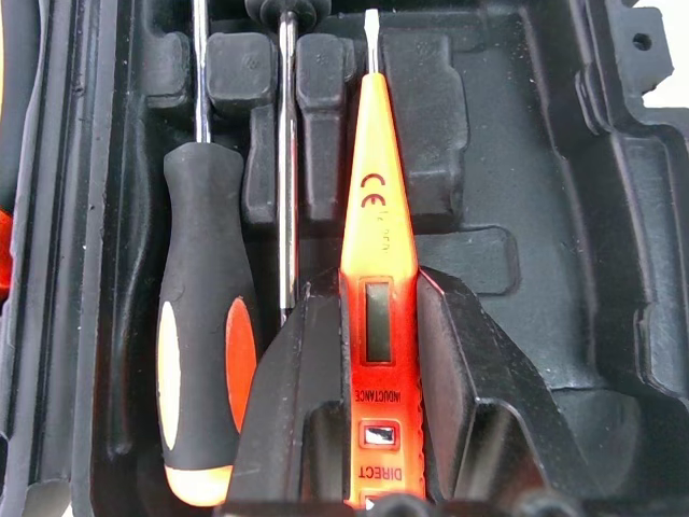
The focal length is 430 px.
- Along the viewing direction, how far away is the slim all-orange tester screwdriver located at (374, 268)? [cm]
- 9.2 centimeters.
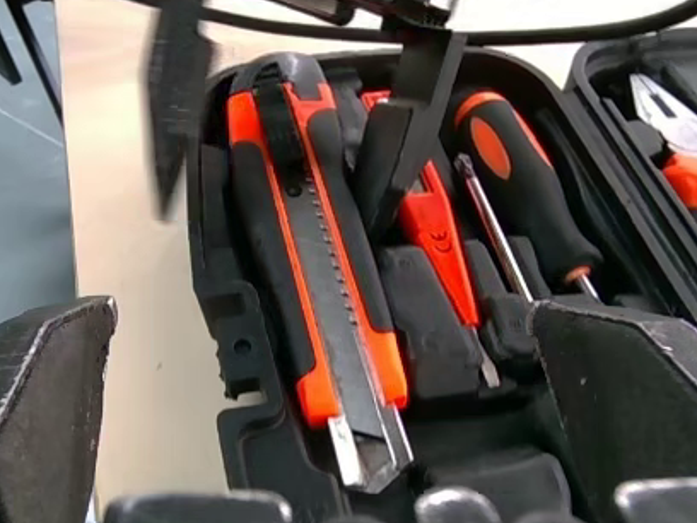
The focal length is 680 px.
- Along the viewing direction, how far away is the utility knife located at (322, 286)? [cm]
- 19.9 centimeters.
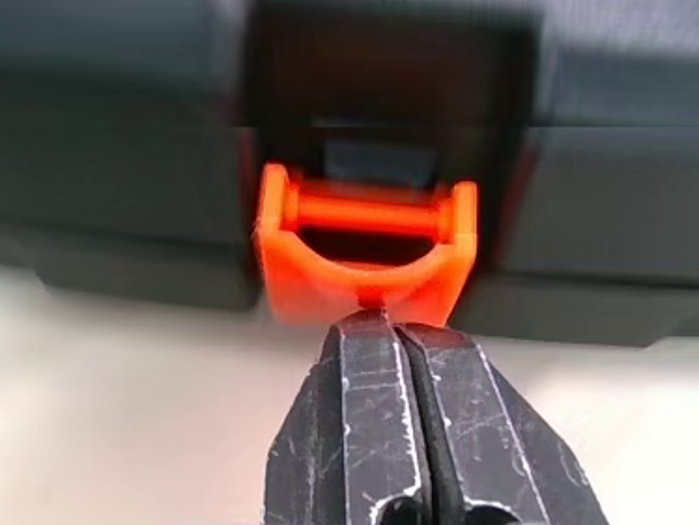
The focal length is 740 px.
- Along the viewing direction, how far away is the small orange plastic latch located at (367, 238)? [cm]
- 9.3 centimeters.
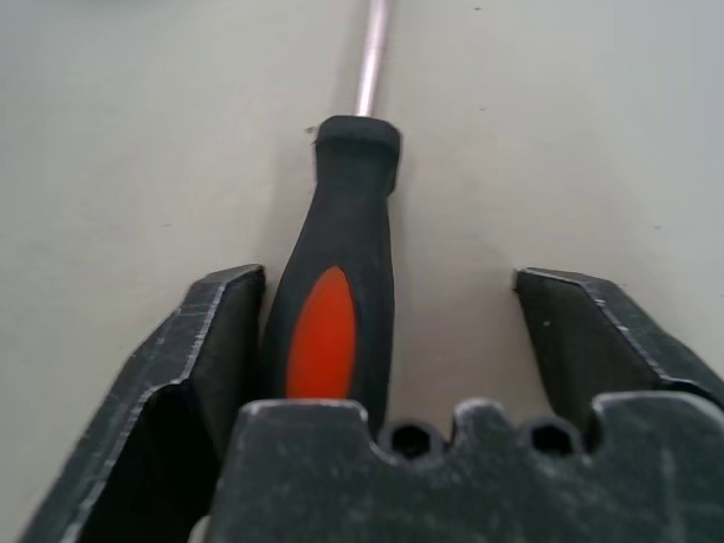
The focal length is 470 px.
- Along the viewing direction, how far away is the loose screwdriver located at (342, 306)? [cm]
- 8.3 centimeters.
